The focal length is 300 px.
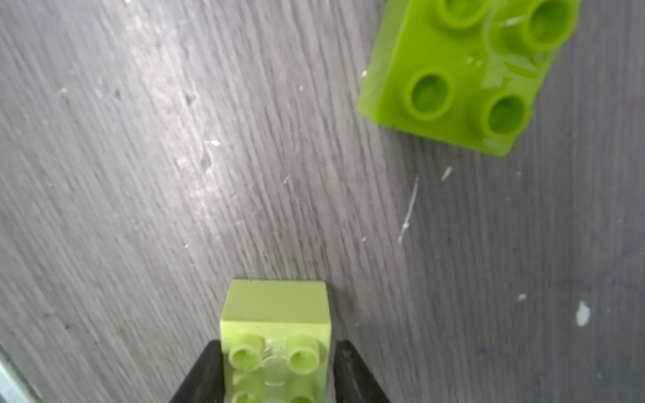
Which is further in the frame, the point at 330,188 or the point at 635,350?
the point at 635,350

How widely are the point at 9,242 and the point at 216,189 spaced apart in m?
0.076

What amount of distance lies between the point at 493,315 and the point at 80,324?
0.492 ft

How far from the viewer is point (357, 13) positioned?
0.075 meters

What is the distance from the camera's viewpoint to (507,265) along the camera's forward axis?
10.5cm

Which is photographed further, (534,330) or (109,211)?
(534,330)

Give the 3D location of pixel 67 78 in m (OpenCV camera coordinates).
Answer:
(-0.072, -0.032, 0.074)

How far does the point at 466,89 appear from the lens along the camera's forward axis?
6.4cm

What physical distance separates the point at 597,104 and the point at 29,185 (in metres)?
0.168

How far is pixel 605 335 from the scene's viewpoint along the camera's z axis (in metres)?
0.118

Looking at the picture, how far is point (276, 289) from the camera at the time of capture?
9.6 centimetres

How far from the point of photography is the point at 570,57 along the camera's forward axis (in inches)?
3.26

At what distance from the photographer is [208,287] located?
0.101 metres

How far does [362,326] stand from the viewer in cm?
11.1

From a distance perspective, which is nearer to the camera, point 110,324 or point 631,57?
point 631,57

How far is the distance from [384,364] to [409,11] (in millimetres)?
109

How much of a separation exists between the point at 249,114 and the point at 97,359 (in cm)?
11.0

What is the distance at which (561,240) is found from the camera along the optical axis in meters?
0.103

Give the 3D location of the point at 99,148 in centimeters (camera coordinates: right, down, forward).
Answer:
(-6.8, -1.5, 8.2)

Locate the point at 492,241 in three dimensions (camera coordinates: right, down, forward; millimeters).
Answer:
(53, 11, 101)

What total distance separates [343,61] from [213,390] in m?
0.088
